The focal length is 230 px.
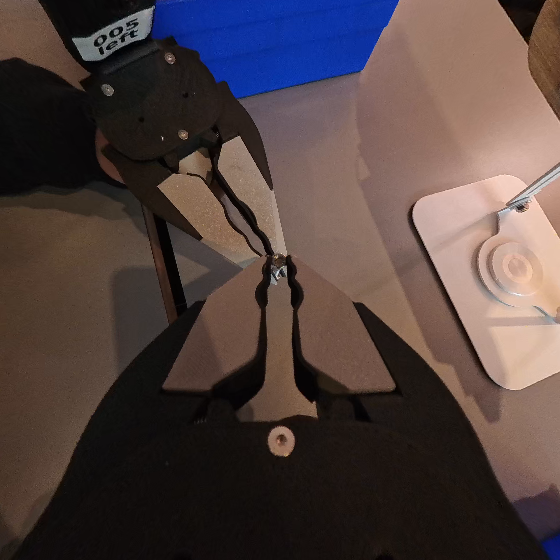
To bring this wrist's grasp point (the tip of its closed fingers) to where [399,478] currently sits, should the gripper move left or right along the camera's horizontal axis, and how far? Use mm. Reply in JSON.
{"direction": "right", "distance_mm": 23}

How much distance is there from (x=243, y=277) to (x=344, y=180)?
22.8cm

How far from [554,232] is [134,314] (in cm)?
48.5

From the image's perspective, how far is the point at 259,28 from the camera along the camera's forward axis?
0.738 feet

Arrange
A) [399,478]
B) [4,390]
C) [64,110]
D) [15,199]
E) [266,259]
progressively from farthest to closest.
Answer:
[15,199] → [4,390] → [64,110] → [266,259] → [399,478]

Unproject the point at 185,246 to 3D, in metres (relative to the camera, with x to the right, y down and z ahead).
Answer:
(-0.099, -0.036, 0.247)

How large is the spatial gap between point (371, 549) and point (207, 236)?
0.15 metres

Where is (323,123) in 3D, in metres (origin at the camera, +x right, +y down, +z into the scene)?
(0.055, -0.198, 0.298)

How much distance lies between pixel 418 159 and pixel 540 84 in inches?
5.65

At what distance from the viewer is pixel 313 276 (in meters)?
0.11

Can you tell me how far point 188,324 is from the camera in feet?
0.28

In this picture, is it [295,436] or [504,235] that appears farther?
[504,235]

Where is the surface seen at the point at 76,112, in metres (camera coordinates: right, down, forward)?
(-0.159, -0.131, 0.184)

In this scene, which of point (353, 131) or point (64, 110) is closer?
point (64, 110)

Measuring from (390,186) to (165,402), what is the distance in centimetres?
31.3

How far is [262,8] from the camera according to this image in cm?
21.0

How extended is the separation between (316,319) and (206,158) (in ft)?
0.48

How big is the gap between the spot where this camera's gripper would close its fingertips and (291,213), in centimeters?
13.0

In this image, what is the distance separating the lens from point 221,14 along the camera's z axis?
0.20 m

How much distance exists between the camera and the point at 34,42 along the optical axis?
28.7cm

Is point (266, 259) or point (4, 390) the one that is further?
point (4, 390)

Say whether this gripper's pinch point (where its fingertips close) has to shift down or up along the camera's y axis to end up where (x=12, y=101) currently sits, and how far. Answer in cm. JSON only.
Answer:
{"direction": "up", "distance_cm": 11.8}

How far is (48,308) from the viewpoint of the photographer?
0.22m

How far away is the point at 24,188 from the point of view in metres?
0.23

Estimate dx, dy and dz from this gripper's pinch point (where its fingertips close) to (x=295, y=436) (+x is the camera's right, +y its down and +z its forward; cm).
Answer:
(0.4, 4.8, -10.2)

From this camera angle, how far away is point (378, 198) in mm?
280

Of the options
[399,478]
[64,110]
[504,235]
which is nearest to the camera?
[399,478]
